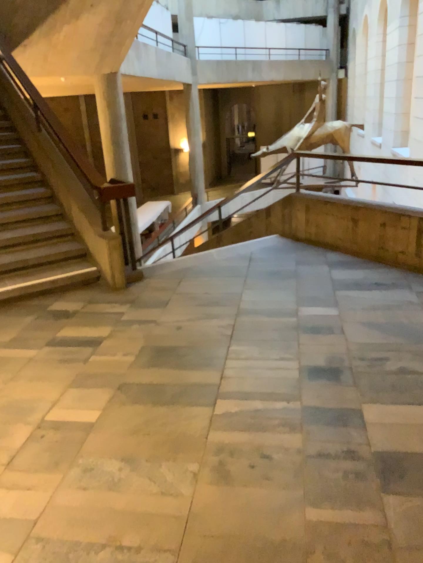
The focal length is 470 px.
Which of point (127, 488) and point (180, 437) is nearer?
point (127, 488)

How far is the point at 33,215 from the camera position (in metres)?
4.92

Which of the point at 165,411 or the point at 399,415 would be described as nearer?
the point at 399,415

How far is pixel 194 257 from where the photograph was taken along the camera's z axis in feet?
16.4

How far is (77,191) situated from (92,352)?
206cm

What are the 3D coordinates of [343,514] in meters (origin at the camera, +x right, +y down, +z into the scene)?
(0.51, 0.92, 1.82)

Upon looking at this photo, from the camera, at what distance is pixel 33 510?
1.95 metres

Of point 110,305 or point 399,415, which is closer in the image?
point 399,415

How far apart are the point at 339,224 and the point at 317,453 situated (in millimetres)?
3156

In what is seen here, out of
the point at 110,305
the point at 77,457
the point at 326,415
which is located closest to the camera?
the point at 77,457

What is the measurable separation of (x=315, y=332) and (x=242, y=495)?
1.53 meters

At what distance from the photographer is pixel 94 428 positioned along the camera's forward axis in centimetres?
242

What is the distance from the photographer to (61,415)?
2.54 metres

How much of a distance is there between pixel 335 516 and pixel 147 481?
79 cm

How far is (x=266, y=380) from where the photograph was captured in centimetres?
273

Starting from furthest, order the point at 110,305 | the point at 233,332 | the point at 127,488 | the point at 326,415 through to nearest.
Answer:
the point at 110,305
the point at 233,332
the point at 326,415
the point at 127,488

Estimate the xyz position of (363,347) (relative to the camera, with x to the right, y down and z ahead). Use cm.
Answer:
(97, 46, 300)

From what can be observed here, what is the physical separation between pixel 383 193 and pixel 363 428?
2.76 m

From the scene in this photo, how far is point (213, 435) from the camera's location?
2.31 metres

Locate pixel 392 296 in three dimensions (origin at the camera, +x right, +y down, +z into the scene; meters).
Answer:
(1.43, 0.17, 3.71)

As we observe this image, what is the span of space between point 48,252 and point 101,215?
2.15 ft

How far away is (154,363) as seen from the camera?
9.92 feet

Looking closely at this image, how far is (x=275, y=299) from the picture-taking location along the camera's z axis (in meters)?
3.86
